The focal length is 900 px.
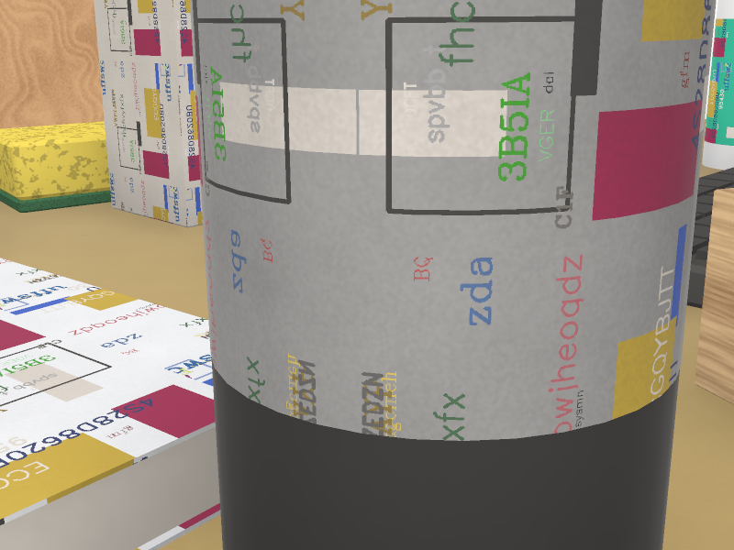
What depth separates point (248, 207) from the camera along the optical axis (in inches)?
4.65

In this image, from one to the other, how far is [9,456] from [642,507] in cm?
10.4

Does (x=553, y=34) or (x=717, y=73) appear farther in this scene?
(x=717, y=73)

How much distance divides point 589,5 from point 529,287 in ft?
0.109

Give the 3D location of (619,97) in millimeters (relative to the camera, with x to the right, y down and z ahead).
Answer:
(30, -21, 107)

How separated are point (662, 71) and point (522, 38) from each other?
2.1 centimetres

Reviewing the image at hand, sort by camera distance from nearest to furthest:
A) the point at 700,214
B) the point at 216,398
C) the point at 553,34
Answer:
the point at 553,34
the point at 216,398
the point at 700,214

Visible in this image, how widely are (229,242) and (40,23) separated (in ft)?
2.335

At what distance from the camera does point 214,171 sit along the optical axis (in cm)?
12.4

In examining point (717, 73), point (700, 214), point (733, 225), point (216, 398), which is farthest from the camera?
point (717, 73)

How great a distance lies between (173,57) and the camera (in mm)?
386

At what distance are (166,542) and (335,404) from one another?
64 mm

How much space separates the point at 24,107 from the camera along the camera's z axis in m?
0.760

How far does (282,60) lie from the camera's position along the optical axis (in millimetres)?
108

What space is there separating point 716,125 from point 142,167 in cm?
34.3

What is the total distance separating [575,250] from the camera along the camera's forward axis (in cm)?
11.0

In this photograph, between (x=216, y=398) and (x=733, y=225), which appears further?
(x=733, y=225)

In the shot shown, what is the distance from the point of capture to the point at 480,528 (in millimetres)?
118

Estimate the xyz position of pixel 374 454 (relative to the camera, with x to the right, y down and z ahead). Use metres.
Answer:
(0.001, 0.023, 0.117)

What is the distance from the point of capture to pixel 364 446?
117 mm

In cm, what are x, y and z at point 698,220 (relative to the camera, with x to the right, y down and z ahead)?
(12.5, -2.1, 33.8)

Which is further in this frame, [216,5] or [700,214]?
[700,214]

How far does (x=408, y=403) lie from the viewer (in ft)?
0.372
